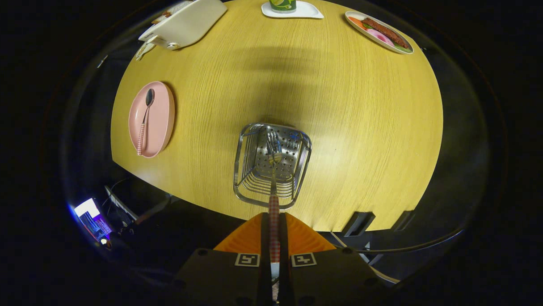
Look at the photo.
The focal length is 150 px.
Where along the depth axis is the surface at (x=210, y=88), counting from the camera? 9.7 inches
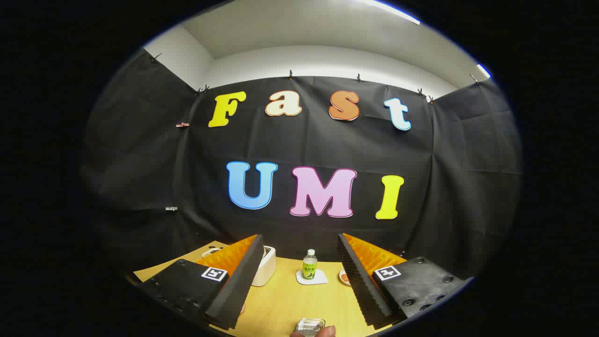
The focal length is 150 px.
Where along the depth axis is the surface at (x=204, y=141), counting from the camera? 37.7 inches
